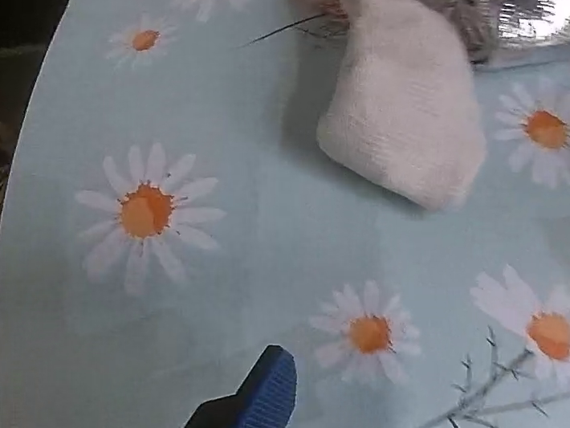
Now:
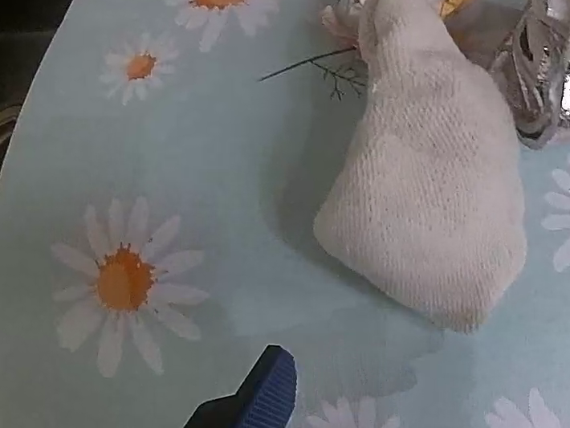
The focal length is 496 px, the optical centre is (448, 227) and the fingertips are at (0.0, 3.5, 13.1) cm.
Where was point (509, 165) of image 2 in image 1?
[465, 79]
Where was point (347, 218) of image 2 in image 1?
[343, 128]
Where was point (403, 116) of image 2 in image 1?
[383, 42]
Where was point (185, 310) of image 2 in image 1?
[204, 227]
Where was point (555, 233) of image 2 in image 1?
[507, 142]
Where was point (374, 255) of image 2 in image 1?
[368, 157]
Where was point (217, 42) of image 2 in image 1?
[210, 16]
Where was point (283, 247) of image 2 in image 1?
[287, 167]
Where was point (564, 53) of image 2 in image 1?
out of view
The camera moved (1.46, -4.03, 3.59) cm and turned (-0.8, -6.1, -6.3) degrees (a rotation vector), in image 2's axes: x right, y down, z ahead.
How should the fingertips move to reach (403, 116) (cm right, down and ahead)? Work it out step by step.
Same point in image 1: (383, 42)
Lens distortion: too large to triangulate
Depth by eye: about 13.4 cm
Right of the camera = (x - centre x) * depth / focal length = (403 - 448) * 13.4 / 496 = -1.2 cm
Down from the camera = (y - centre y) * depth / focal length = (116 - 227) * 13.4 / 496 = -3.0 cm
Offset = (right, down, depth) - fingertips = (-1.2, -3.0, 13.4) - (0.0, 3.5, 13.1) = (-1.2, -6.5, 0.3) cm
Would the fingertips close on that exact spot? no
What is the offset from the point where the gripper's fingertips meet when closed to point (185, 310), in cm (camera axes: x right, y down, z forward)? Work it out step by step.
Same point in image 1: (204, 227)
Lens distortion: too large to triangulate
Depth by eye: about 15.1 cm
Right of the camera: about -9.0 cm
Down from the camera: about 2.8 cm
Offset = (right, down, depth) - fingertips = (-9.0, 2.8, 15.1) - (0.0, 3.5, 13.1) = (-9.0, -0.7, 2.0) cm
Would the fingertips close on that exact spot? no
